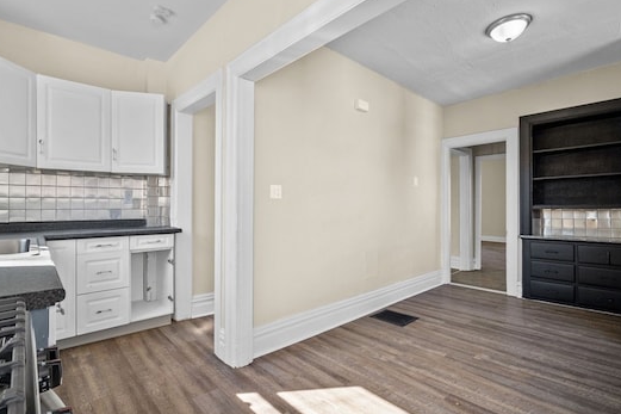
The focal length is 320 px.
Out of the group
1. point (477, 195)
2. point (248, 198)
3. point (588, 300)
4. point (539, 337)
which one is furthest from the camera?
point (477, 195)

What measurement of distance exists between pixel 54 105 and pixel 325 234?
2.58 m

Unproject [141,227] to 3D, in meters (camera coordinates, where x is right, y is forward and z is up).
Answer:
(-1.73, 3.19, -0.20)

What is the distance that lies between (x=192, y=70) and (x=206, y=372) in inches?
98.6

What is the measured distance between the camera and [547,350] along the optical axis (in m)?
2.65

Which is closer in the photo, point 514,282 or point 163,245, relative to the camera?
point 163,245

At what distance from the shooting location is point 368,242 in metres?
3.52

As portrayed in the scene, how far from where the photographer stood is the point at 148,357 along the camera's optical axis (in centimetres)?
235

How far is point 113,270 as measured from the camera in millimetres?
2647

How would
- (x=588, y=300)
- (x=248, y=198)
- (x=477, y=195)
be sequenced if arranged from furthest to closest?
1. (x=477, y=195)
2. (x=588, y=300)
3. (x=248, y=198)

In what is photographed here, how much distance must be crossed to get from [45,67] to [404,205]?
4.00 m

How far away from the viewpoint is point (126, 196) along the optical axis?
319 cm

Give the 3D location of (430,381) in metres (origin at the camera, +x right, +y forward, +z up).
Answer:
(0.77, 2.15, -1.12)

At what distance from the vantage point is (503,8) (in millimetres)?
2544

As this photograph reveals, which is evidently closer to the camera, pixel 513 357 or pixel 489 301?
pixel 513 357

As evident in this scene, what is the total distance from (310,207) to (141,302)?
1.94 meters

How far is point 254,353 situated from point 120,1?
289 cm

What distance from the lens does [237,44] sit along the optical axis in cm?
231

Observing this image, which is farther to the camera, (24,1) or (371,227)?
(371,227)

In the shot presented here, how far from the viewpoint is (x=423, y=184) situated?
4429 millimetres

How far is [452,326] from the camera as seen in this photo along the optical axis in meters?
3.12

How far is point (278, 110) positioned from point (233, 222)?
0.99 metres

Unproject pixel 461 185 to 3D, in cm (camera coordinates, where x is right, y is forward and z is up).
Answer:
(264, 582, 39)
